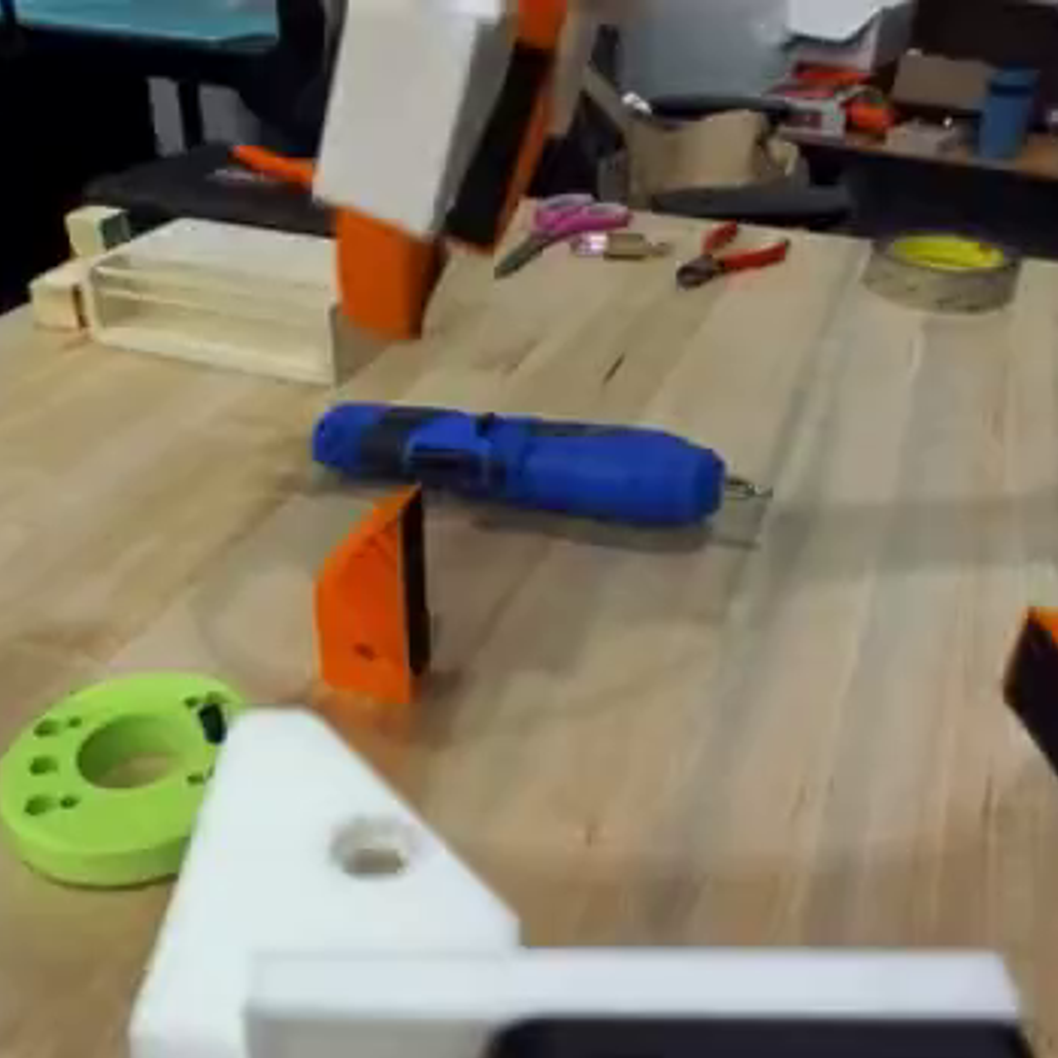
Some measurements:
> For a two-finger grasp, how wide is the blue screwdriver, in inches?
Looks like 1.7 inches.
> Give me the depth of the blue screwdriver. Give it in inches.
I'd say 20.2 inches.
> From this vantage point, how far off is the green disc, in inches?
It's 15.3 inches away.
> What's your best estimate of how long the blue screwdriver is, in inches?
Estimated 9.0 inches.
